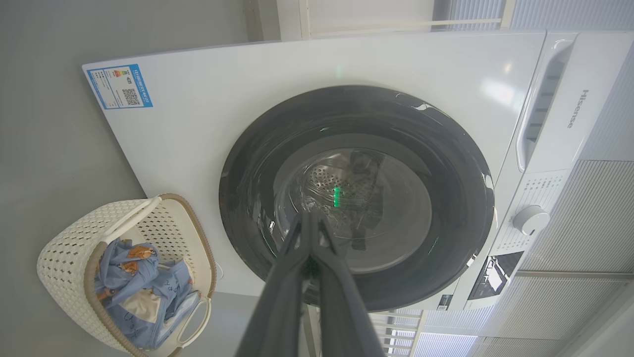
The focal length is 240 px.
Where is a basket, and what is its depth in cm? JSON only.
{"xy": [64, 248], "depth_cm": 33.0}
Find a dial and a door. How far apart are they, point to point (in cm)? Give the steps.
Dial: at (530, 219), depth ≈ 39.5 cm
Door: at (247, 198), depth ≈ 42.8 cm
Offset across the image ≈ 47.9 cm
Depth offset = 42.8 − 39.5 = 3.3 cm
Straight-line distance = √(offset across the image² + depth offset²) = √(47.9² + 3.3²) = 48.0 cm
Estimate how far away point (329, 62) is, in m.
0.33
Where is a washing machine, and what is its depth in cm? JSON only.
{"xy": [198, 123], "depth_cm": 39.6}
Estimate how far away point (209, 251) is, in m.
0.54
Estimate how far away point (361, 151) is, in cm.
41.4
